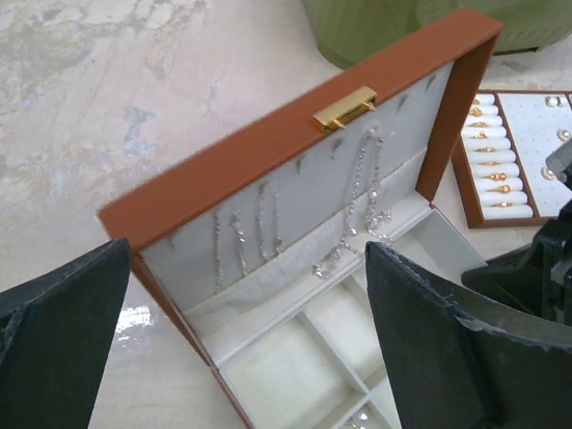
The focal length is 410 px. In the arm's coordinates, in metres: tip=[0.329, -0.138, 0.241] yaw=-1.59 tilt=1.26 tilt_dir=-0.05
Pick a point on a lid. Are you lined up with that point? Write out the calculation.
Lid: at (272, 164)
Going straight down, the gripper lands at: (234, 308)
Error right in the image ≈ 0.013 m
Error up in the image ≈ 0.048 m
Image right, in the arm's axes = (cos(yaw), sin(yaw)) = (cos(-1.59), sin(-1.59)) = (-0.019, -1.000)
Image up, in the arm's axes = (-sin(yaw), cos(yaw)) = (1.000, -0.019)
Move = error right × image right + error up × image up = 0.013 × (-0.019, -1.000) + 0.048 × (1.000, -0.019) = (0.048, -0.014) m
New position = tip + move = (0.329, -0.138) + (0.048, -0.014) = (0.377, -0.152) m
Length of the move = √(0.048² + (-0.014)²) = 0.050 m
Lined up (within 0.02 m)? 0.050 ≥ 0.02, so no
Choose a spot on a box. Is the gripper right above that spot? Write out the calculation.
Box: at (514, 128)
Going straight down, the gripper lands at: (234, 308)
Error right in the image ≈ 0.301 m
Error up in the image ≈ 0.196 m
Image right, in the arm's axes = (cos(yaw), sin(yaw)) = (cos(-1.59), sin(-1.59)) = (-0.019, -1.000)
Image up, in the arm's axes = (-sin(yaw), cos(yaw)) = (1.000, -0.019)
Move = error right × image right + error up × image up = 0.301 × (-0.019, -1.000) + 0.196 × (1.000, -0.019) = (0.190, -0.305) m
New position = tip + move = (0.329, -0.138) + (0.190, -0.305) = (0.519, -0.443) m
Length of the move = √(0.190² + (-0.305)²) = 0.359 m
Lined up (within 0.02 m)? 0.359 ≥ 0.02, so no
